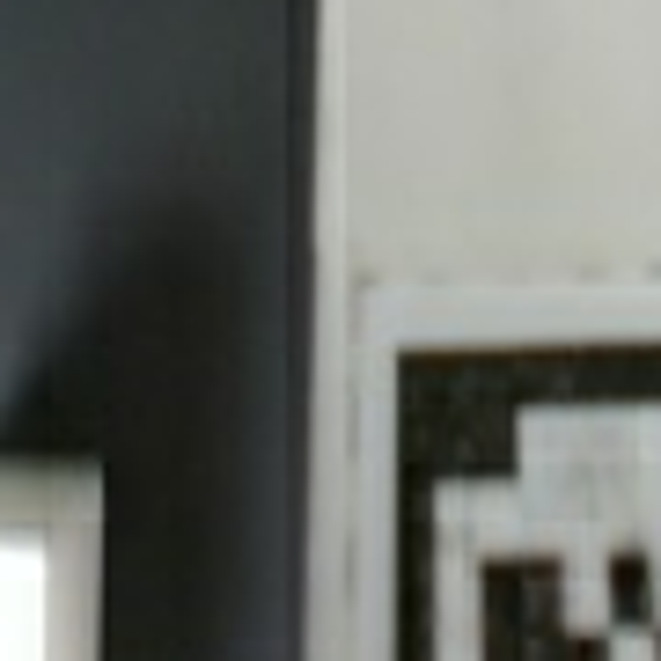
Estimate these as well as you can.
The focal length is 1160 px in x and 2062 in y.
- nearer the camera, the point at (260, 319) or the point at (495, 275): the point at (495, 275)
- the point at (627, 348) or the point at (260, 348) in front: the point at (627, 348)
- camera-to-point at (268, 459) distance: 19 cm
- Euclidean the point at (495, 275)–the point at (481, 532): 1 cm
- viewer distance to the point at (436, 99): 7 cm
